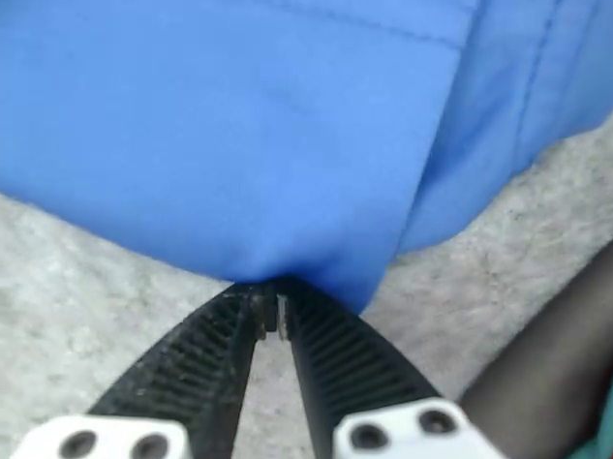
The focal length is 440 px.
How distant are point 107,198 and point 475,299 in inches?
4.11

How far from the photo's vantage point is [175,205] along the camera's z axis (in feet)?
0.359

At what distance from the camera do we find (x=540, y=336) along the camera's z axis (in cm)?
12.7

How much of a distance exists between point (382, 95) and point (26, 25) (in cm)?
8.1

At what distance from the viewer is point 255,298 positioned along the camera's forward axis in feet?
0.369

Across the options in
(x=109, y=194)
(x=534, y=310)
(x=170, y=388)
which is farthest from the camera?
(x=534, y=310)

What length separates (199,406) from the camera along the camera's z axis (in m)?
0.083

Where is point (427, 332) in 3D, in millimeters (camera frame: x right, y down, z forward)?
(36, 31, 132)

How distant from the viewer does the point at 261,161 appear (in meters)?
0.108

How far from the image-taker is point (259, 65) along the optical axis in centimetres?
10.2

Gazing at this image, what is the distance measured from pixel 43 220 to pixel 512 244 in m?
0.126

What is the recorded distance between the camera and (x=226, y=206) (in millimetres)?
110

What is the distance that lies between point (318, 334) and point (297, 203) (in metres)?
0.032

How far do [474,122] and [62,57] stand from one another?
98 millimetres

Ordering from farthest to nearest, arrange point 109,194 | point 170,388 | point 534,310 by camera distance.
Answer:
point 534,310 → point 109,194 → point 170,388

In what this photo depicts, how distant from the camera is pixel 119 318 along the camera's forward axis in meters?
0.122

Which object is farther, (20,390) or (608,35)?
(20,390)

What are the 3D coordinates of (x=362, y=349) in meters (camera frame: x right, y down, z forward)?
(0.012, 0.026, 0.097)

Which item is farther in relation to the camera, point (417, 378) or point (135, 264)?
point (135, 264)

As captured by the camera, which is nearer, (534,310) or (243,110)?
(243,110)

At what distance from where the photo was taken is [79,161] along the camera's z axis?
10.4 cm

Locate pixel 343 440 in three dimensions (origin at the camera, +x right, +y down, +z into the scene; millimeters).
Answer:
(6, 35, 74)

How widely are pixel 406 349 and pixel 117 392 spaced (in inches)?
3.24
